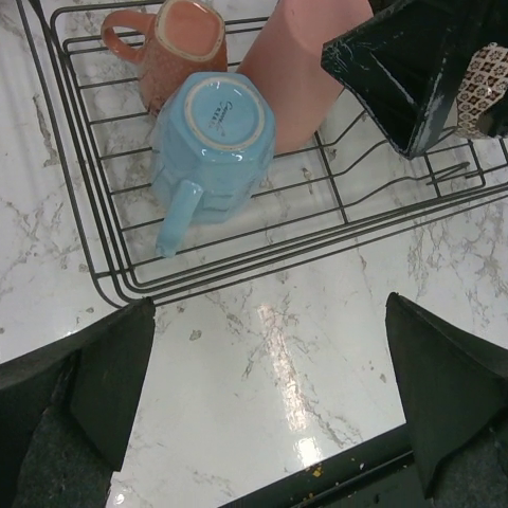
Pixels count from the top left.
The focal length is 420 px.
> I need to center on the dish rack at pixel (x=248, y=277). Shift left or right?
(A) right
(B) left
B
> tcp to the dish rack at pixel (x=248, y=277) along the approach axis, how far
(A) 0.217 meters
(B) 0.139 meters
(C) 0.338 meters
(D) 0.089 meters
B
